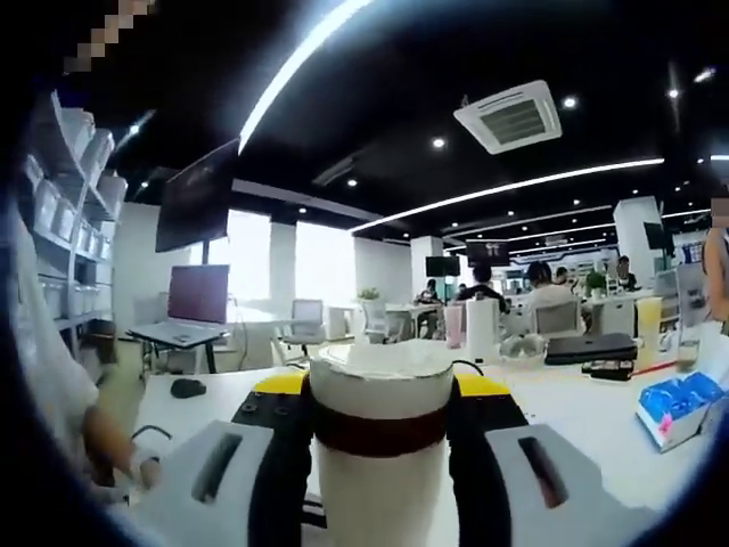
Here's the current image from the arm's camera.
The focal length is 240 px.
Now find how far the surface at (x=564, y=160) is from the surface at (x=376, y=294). ~3.83 meters
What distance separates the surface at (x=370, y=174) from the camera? Looks like 3.66 meters.
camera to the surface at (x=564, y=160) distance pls About 2.52 meters from the camera.
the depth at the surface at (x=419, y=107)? Roughly 2.19 meters from the viewpoint.
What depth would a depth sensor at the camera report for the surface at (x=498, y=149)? 2.30 meters, roughly.
